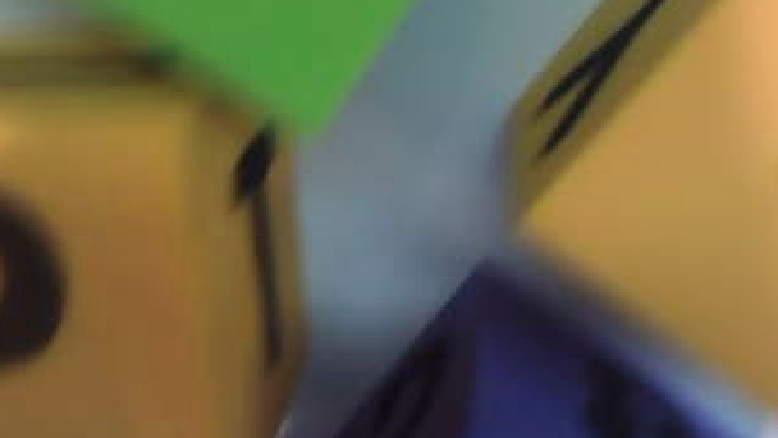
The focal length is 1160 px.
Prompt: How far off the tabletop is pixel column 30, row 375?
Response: 5.2 cm

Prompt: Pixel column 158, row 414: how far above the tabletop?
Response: 5.1 cm

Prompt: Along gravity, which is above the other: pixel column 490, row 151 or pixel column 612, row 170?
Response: pixel column 612, row 170

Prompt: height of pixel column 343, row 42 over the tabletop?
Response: 5.1 cm

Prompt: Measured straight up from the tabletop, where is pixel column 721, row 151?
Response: 5.0 cm

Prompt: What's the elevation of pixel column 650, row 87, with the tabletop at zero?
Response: 5.0 cm

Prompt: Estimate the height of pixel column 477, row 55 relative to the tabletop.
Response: 0.0 cm

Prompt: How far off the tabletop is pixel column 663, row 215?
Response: 5.0 cm

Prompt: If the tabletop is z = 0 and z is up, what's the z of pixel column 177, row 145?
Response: 5.1 cm

